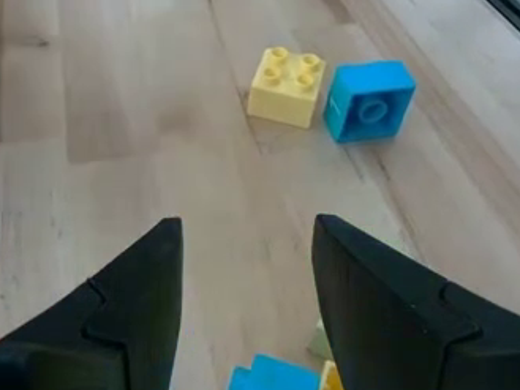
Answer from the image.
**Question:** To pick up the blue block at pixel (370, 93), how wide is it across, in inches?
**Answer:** 1.5

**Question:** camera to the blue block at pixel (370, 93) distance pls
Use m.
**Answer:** 0.225

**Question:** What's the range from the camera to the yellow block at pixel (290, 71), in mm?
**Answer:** 251

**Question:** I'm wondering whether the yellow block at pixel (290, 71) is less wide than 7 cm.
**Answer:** Yes

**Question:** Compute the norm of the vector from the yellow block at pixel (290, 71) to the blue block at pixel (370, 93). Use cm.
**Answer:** 4.3

